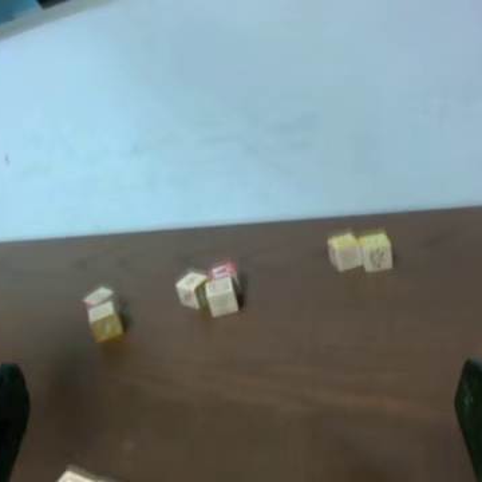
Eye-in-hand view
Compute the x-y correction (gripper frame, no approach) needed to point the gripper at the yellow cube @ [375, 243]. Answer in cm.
15.7 cm to the right, 13.5 cm down.

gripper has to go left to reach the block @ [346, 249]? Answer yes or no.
No.

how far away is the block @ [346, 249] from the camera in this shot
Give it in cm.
About 49.6 cm.

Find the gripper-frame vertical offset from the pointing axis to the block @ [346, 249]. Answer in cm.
14.6 cm down.

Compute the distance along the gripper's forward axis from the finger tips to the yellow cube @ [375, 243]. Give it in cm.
About 37.1 cm.

